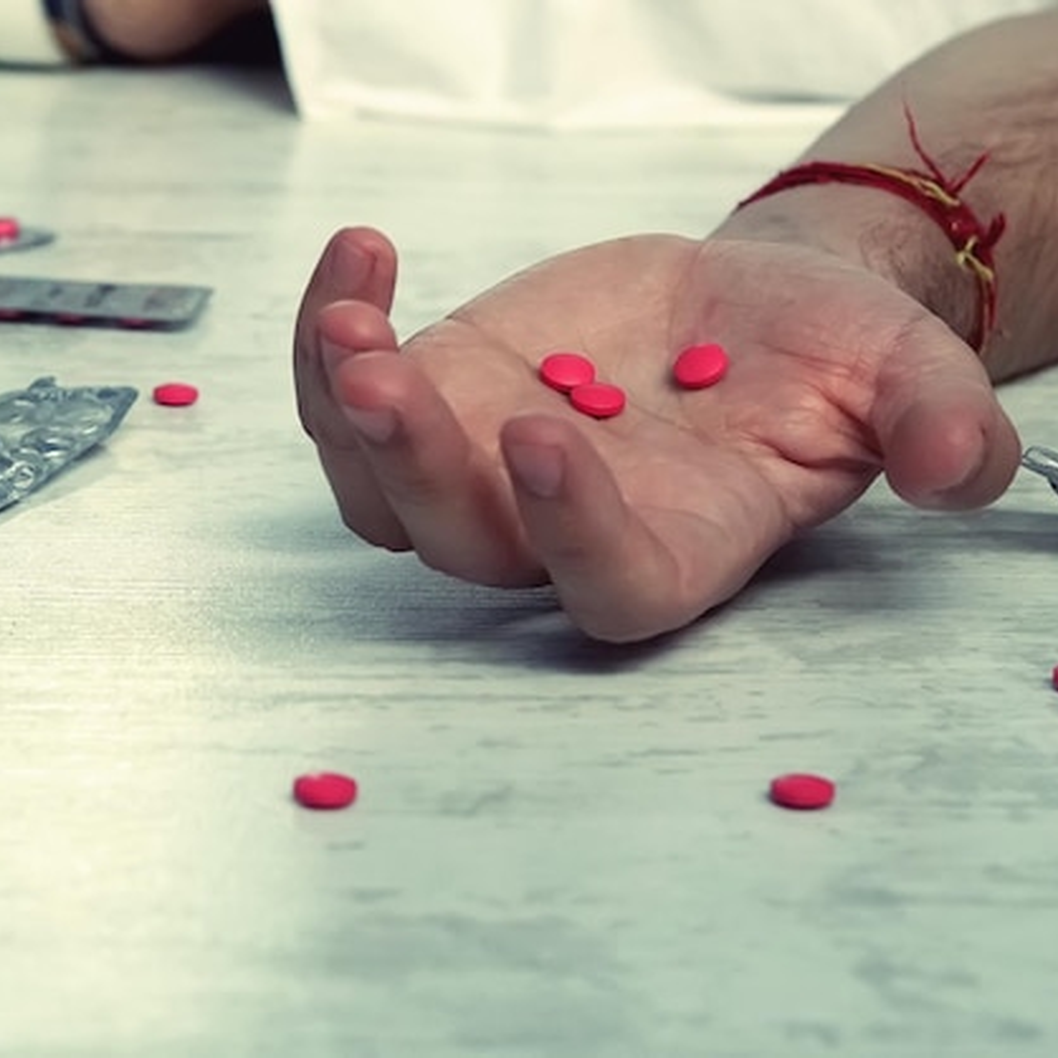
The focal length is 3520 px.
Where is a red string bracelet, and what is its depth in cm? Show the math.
Location: (930, 203)
Opposite edges: (806, 163), (993, 259)
Span in the image = sqrt((993 - 806)^2 + (259 - 163)^2) = 210 px
Physical span: about 5.2 cm
Depth = focal length * physical span / span in the image = 3520 * 5.2 / 210 = 87.2 cm
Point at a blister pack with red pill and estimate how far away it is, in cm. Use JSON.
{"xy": [8, 299], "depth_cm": 91.5}
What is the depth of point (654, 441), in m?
0.719
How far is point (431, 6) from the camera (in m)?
1.136
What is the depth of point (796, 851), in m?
0.642
